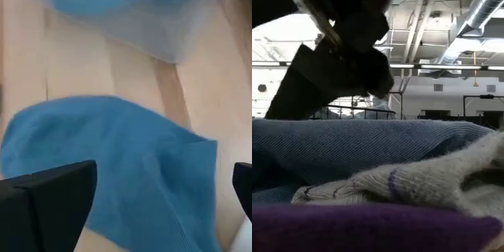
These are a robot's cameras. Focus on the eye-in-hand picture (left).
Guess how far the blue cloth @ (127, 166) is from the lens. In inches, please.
5.7 inches.
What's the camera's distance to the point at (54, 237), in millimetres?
75 millimetres.
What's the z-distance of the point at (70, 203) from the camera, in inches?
3.3 inches.
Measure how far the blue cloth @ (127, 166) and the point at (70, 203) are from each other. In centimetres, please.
6.4 centimetres.
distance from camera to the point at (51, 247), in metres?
0.074 metres.
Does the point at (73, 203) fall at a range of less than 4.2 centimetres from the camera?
No.
